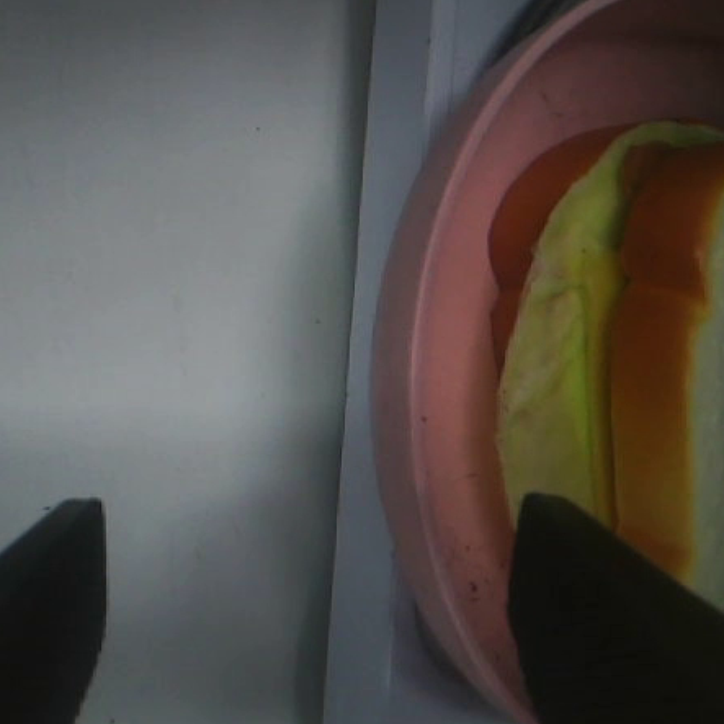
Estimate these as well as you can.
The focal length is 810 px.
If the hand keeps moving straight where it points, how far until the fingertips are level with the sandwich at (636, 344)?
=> That'd be 9.5 centimeters.
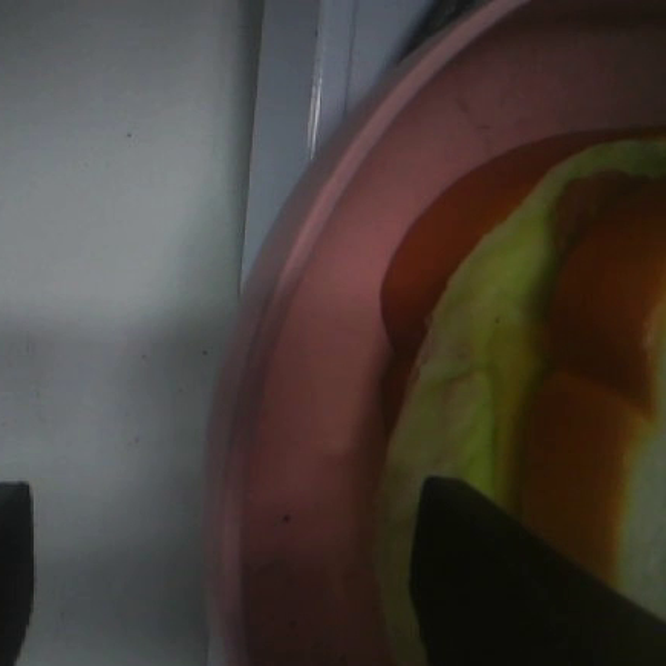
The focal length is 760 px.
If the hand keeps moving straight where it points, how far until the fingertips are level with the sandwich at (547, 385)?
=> That'd be 4.6 centimeters.
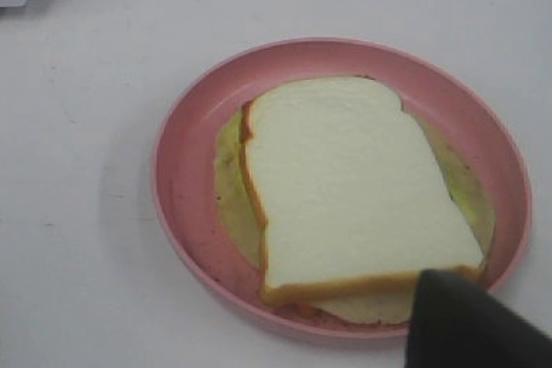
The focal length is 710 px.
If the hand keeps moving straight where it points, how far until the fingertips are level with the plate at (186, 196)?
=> That'd be 28.4 centimeters.
